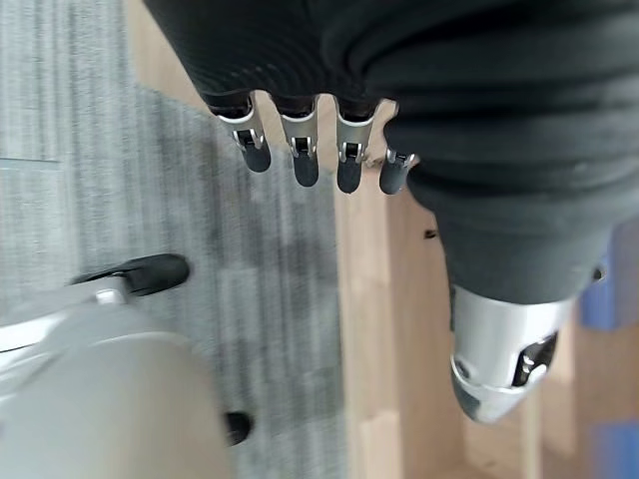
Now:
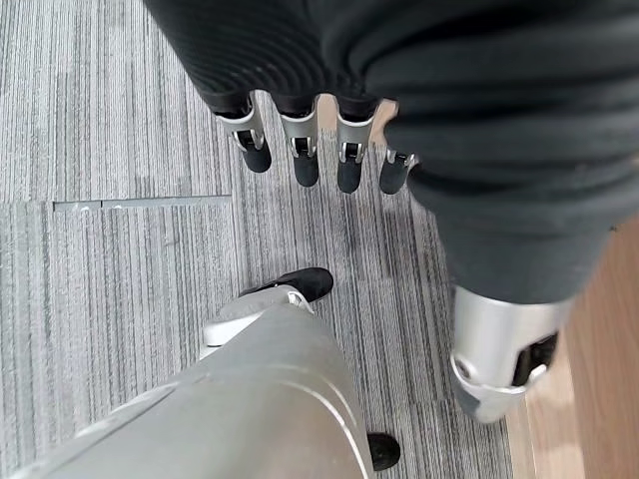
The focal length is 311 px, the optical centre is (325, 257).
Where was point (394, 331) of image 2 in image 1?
[254, 318]
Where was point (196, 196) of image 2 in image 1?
[7, 158]
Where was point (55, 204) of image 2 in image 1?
out of view
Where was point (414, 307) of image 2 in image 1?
[276, 296]
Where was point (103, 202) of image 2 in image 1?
out of view
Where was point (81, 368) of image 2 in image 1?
out of view
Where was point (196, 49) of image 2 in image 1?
on the gripper
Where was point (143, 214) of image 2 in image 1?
out of view
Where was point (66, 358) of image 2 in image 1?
out of view
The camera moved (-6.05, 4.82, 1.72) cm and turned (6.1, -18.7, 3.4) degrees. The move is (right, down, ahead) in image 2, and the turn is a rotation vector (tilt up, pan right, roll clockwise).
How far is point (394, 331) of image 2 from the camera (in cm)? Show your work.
In image 1: (254, 318)
Lens distortion: small
Corrected for the turn = (254, 318) rotated by (-6.1, 18.7, -3.4) degrees = (361, 353)
Disparity in x = 361 − 394 = -33 px
Pixels from centre = 361 − 325 = 36 px
Depth = (focal length × move right − pixels from centre × move ahead) ÷ disparity = (311 × (-6.05) − 36 × 1.72) ÷ (-33) = (-1881.55 − 61.92) ÷ (-33) = -1943.47 ÷ (-33) = 58.9 cm
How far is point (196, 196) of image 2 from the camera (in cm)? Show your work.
In image 1: (7, 158)
Lens distortion: small
Corrected for the turn = (7, 158) rotated by (-6.1, 18.7, -3.4) degrees = (168, 223)
Disparity in x = 168 − 196 = -28 px
Pixels from centre = 168 − 325 = -157 px
Depth = (focal length × move right − pixels from centre × move ahead) ÷ disparity = (311 × (-6.05) − (-157) × 1.72) ÷ (-28) = (-1881.55 − (-270.04)) ÷ (-28) = -1611.51 ÷ (-28) = 57.6 cm
